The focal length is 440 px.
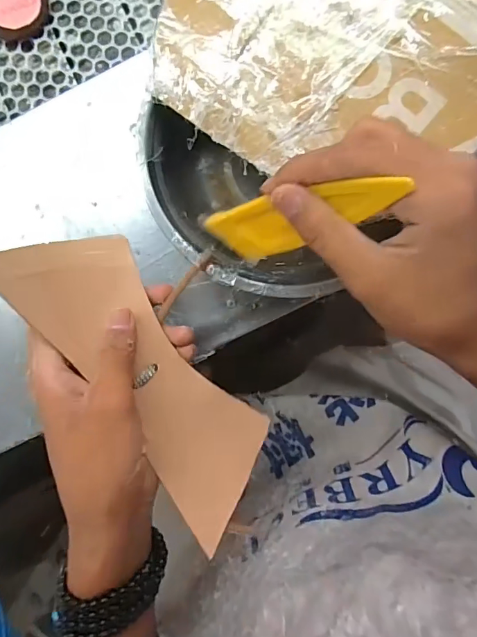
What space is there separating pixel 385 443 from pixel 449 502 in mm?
64

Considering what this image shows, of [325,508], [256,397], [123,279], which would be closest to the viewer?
[123,279]

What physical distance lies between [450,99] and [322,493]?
0.279 meters

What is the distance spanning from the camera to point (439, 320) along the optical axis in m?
0.206

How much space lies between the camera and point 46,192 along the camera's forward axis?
344 millimetres

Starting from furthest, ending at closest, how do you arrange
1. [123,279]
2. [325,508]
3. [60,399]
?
1. [325,508]
2. [123,279]
3. [60,399]

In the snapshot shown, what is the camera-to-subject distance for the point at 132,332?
0.265 metres

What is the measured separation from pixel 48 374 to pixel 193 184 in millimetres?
177

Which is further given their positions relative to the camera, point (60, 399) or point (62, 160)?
point (62, 160)

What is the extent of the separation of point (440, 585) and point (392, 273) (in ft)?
0.468

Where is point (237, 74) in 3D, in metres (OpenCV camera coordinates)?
(-0.002, -0.162, 0.275)

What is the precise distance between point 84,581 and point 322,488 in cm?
16.9

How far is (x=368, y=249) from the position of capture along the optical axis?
19.8 cm

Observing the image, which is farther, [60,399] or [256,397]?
[256,397]

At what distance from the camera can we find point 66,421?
9.20 inches

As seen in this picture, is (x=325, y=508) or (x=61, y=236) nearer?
(x=325, y=508)

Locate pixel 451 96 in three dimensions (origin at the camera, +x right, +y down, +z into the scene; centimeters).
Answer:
(13.6, -14.4, 27.8)

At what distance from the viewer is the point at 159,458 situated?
0.903 feet

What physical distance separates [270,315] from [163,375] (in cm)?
11.0

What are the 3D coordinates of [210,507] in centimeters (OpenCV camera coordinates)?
(-1.9, 11.4, 27.9)

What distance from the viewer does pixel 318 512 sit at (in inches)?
12.18

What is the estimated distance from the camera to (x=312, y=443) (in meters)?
0.383

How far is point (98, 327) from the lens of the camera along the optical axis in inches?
10.36
